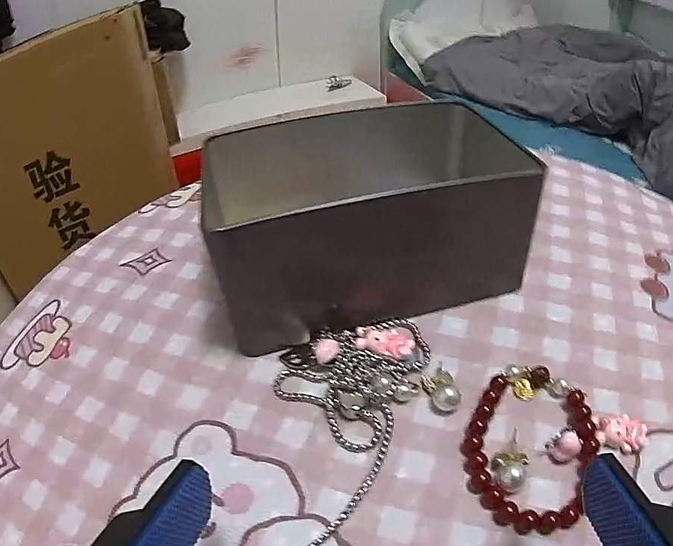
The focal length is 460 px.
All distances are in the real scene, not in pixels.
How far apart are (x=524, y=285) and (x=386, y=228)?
92mm

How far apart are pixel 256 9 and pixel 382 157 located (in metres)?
1.403

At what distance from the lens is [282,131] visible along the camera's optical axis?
0.236 metres

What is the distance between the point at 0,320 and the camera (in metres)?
0.840

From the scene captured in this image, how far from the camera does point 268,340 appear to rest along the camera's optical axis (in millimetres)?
198

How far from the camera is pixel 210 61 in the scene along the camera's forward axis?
4.654 ft

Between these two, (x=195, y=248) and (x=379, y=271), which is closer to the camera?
(x=379, y=271)

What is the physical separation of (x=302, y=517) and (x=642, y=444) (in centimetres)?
13.5

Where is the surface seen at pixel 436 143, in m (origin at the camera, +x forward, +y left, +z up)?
(0.261, -0.056, 0.077)

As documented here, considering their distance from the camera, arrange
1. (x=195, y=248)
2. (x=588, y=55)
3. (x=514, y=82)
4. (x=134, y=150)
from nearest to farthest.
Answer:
1. (x=195, y=248)
2. (x=134, y=150)
3. (x=514, y=82)
4. (x=588, y=55)

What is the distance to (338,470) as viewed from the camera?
157 millimetres

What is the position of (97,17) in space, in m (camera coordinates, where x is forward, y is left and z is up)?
(0.686, 0.456, 0.484)

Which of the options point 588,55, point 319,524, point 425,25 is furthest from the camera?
point 425,25

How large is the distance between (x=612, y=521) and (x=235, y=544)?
119 mm

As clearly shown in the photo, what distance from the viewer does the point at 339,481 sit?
153 mm

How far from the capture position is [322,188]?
0.866 ft

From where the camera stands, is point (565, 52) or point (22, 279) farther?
point (565, 52)

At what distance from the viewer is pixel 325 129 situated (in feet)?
0.792

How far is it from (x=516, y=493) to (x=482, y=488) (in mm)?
13

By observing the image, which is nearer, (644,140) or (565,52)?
(644,140)

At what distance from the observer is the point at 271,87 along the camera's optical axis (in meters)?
1.546

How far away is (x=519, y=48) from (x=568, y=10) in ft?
2.204

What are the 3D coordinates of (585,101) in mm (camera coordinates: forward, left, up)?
(1018, -618, 466)
